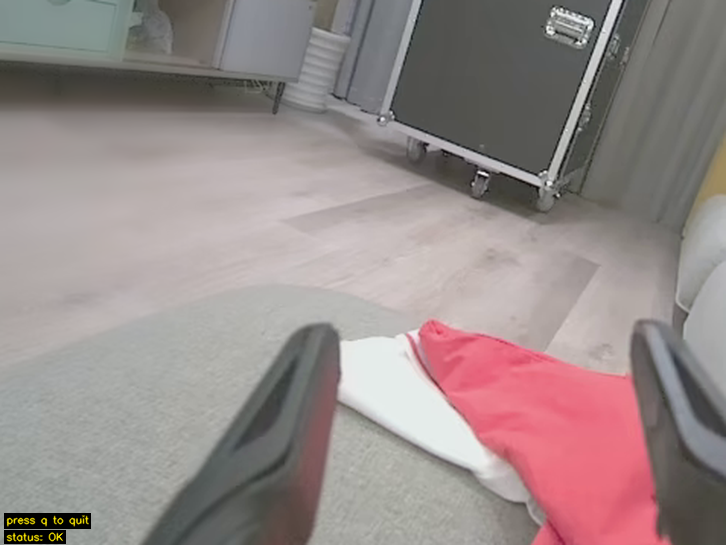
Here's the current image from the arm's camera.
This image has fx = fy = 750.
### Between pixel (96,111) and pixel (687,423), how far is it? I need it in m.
2.39m

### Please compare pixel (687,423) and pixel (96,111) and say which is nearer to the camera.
Pixel (687,423)

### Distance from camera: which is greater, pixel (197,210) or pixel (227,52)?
Pixel (227,52)

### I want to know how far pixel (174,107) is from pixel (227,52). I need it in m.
0.26m

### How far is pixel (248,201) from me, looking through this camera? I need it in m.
1.91m

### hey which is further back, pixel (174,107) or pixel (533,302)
Pixel (174,107)

